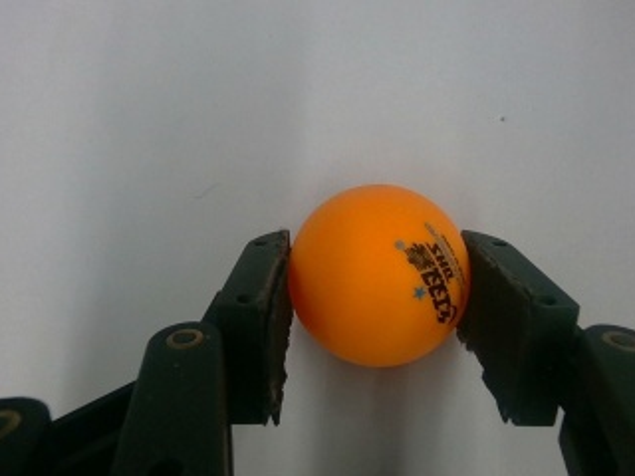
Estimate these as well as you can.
Query: Can you tell if the spot at 459,72 is more than 0.3 metres away from the camera?
Result: No.
Query: Tell me whether the spot at 139,342 is closer to the camera than the spot at 441,324.
Result: No.
Query: Tell me how far into the scene the spot at 610,308 sits, measured from the camera. Reply in plain English.
Result: About 0.109 metres.
Query: What is the distance between the camera and the spot at 411,60? Reply in plain English.
Result: It's 0.126 metres away.
Query: Depth of the spot at 473,94 from the viewer? Reply in plain English.
Result: Its depth is about 0.122 metres.
Query: what is distance of the spot at 66,322 to the camera
Reply in plain English.
Result: I'd say 0.130 metres.
Query: Let me check the distance from the spot at 459,72 to the spot at 139,342. Reply in plain English.
Result: About 0.121 metres.
Query: What's the distance between the spot at 66,322 and the spot at 610,308? Reply in plain English.
Result: Best guess: 0.152 metres.
